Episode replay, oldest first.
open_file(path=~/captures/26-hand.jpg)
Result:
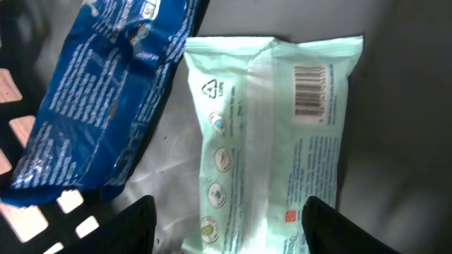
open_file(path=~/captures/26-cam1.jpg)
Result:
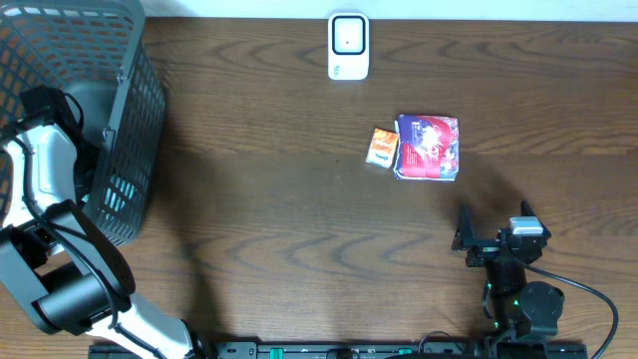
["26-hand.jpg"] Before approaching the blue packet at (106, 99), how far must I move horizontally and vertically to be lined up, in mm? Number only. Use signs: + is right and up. [-60, 35]
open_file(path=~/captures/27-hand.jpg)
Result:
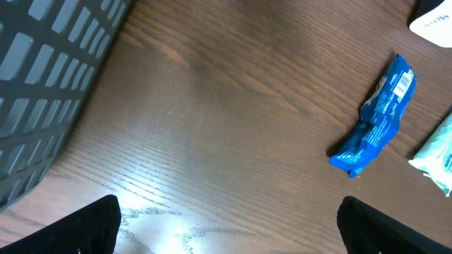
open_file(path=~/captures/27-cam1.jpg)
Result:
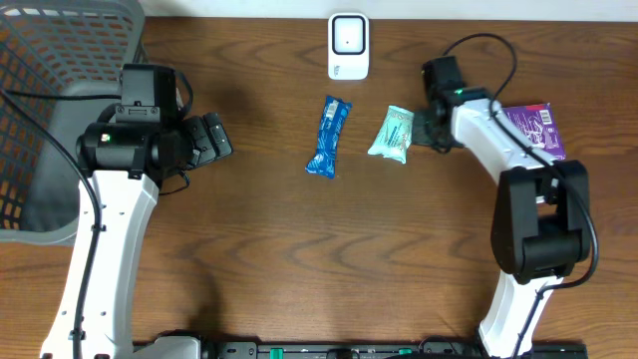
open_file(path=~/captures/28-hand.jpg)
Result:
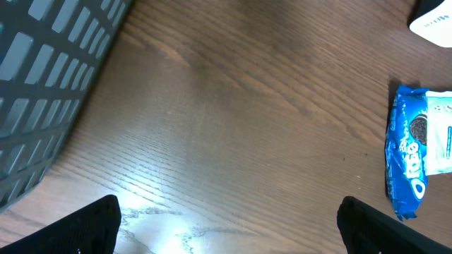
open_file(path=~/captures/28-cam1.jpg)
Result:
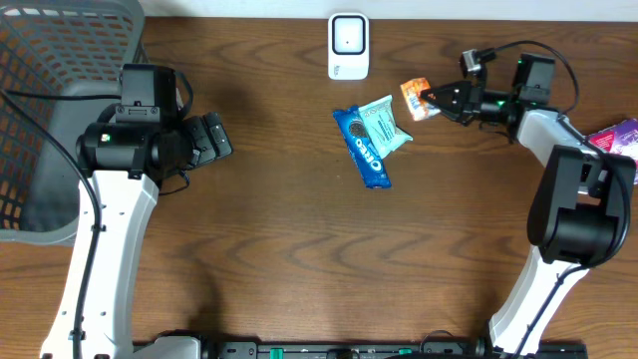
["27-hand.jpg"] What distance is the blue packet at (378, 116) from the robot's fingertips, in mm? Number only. 289
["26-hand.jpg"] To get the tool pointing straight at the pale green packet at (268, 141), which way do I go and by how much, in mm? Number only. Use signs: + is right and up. [19, 21]
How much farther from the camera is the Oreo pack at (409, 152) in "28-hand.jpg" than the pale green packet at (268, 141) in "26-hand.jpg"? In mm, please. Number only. 231
